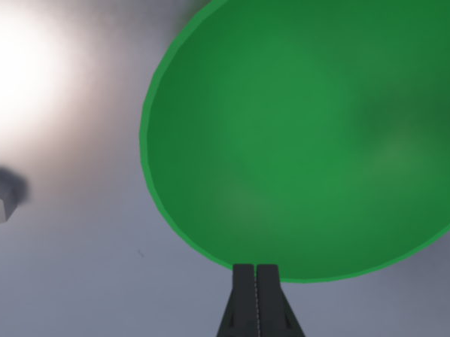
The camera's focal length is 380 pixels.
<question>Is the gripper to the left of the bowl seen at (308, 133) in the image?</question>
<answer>Yep</answer>
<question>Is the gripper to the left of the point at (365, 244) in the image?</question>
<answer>Yep</answer>
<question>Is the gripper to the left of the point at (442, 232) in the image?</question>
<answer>Yep</answer>
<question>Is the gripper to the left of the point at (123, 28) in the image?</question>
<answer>Nope</answer>
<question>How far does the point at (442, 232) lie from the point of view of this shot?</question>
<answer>17 centimetres</answer>
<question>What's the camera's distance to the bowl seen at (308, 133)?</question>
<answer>18 centimetres</answer>
